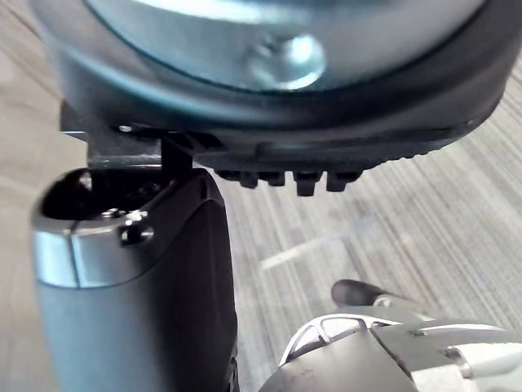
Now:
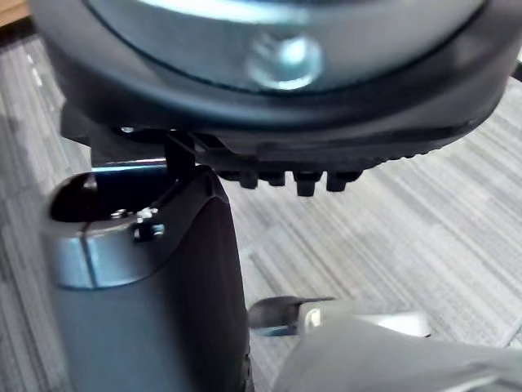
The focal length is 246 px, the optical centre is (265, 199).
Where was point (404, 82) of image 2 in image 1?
on the gripper
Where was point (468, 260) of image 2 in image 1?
out of view
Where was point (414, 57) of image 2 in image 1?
on the gripper
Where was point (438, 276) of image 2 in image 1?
out of view
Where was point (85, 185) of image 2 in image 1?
on the gripper
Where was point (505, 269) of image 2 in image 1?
out of view
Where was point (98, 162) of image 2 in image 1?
on the gripper
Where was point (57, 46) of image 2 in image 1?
on the gripper
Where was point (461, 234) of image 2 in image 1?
out of view
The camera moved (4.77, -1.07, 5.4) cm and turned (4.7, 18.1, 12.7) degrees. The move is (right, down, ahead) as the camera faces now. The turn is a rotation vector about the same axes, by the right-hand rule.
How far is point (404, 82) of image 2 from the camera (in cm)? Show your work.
Match in image 1: it moves with the camera, so can't triangulate
Depth by eye ≈ 5.0 cm
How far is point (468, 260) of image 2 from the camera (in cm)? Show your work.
Match in image 1: out of view, so can't triangulate
Depth by eye ≈ 56.0 cm
